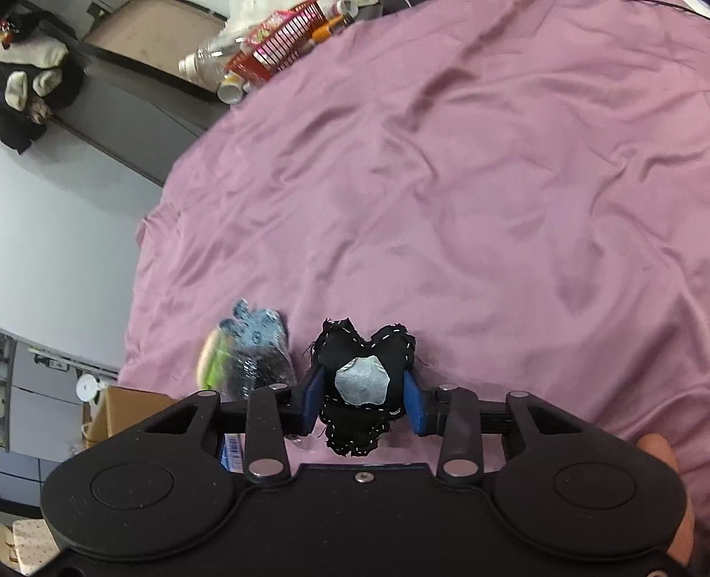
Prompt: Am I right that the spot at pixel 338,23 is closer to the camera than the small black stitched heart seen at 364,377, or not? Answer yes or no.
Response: no

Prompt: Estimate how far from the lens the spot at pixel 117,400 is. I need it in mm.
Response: 227 mm

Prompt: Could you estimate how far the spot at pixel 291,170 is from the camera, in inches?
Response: 11.5 in

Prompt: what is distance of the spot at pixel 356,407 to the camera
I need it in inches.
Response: 5.0 in

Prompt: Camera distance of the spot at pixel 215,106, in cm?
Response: 59.5 cm

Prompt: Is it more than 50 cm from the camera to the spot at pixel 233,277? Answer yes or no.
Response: no

